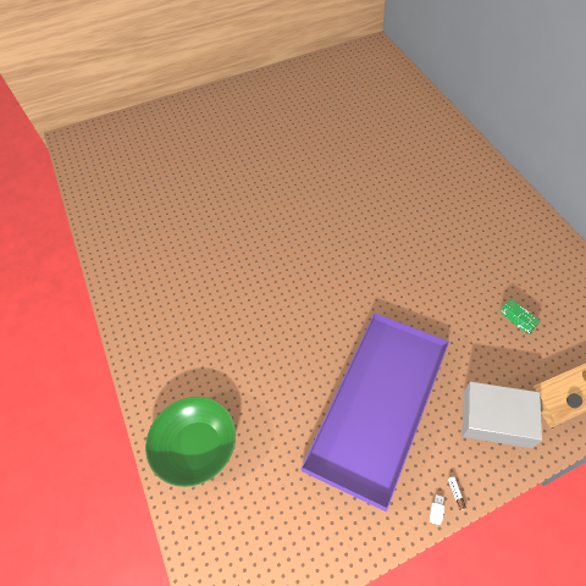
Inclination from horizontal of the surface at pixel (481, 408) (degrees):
0
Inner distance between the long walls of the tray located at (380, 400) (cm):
13
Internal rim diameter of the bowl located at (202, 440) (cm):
13
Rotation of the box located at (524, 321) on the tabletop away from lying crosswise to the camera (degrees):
50
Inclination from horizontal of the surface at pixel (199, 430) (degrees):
0
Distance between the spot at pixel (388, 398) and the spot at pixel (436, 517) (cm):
18
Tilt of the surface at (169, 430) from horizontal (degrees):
35
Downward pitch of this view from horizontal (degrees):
58
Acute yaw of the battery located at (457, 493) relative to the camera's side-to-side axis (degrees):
78
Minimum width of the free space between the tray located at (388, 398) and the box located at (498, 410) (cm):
5
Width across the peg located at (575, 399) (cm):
2
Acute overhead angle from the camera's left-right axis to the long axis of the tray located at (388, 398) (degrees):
63
